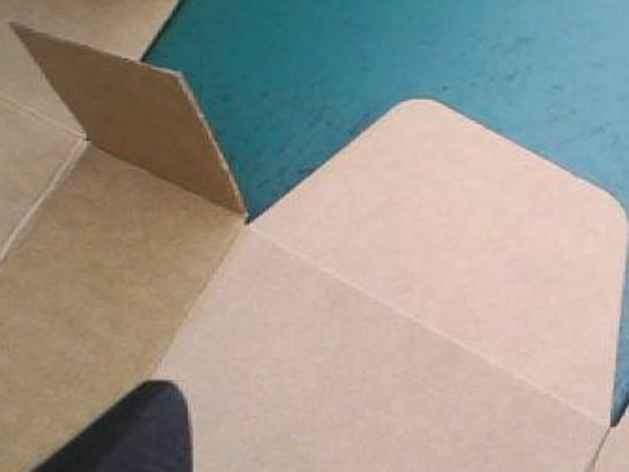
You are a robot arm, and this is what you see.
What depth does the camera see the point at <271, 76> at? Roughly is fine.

approximately 18 inches

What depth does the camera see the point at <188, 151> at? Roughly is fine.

approximately 16 inches

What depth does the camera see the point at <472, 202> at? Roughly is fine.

approximately 17 inches

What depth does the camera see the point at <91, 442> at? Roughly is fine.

approximately 4 inches

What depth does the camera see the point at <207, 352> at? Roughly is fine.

approximately 17 inches

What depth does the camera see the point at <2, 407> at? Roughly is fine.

approximately 17 inches

